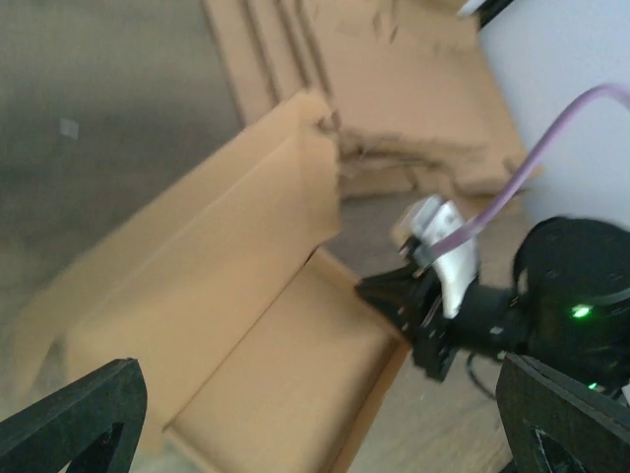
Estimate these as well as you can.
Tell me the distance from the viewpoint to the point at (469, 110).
approx. 28.8 in
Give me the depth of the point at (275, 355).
approx. 14.0 in
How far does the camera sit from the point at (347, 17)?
approx. 24.2 in
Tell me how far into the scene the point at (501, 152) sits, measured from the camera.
approx. 29.5 in
